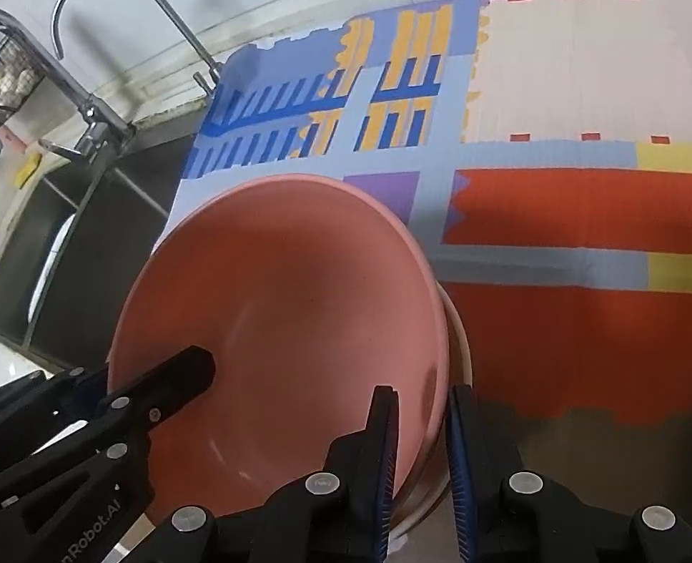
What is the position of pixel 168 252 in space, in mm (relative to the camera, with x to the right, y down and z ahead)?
(-70, -11, 163)

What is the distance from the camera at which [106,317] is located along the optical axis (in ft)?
2.013

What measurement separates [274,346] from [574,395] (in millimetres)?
142

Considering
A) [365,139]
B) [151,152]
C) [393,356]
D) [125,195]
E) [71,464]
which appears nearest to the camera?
[71,464]

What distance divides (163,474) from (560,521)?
13.1 cm

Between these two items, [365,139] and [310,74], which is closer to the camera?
[365,139]

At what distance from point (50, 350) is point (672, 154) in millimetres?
732

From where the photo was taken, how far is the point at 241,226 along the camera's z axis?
164mm

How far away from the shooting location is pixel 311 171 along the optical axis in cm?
34.6

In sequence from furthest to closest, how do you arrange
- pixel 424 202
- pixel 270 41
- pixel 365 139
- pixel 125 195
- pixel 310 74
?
1. pixel 125 195
2. pixel 270 41
3. pixel 310 74
4. pixel 365 139
5. pixel 424 202

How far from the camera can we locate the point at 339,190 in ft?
0.463

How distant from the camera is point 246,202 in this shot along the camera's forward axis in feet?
0.518

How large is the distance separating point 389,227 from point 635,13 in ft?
1.134

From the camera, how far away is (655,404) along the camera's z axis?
6.53 inches

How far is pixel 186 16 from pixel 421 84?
1.211 ft

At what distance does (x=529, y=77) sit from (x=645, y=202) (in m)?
0.142

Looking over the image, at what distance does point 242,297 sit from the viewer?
17.6 centimetres

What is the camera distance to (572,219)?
22.8 cm

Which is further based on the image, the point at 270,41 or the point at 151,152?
the point at 151,152

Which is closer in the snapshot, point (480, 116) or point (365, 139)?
point (480, 116)

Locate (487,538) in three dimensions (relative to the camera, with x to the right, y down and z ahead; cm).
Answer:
(2.3, 4.5, 6.4)

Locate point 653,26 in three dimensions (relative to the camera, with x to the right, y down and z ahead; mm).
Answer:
(247, -219, 257)

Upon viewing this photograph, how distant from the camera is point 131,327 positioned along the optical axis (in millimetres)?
159
